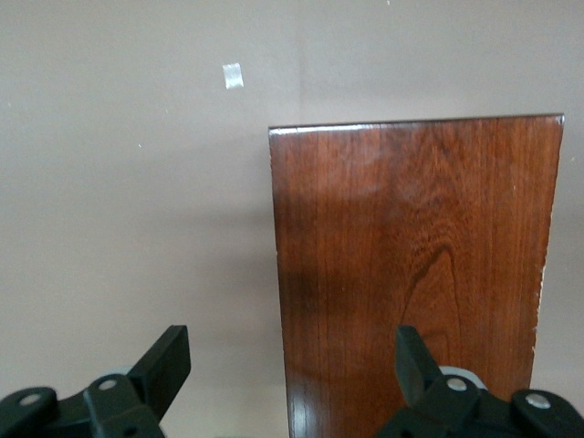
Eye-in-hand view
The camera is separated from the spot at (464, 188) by 31.7 centimeters.
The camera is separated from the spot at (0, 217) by 53.4 centimeters.
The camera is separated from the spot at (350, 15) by 47.4 centimeters.
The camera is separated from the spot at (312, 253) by 32.9 centimeters.
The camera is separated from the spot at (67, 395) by 60.6 centimeters.
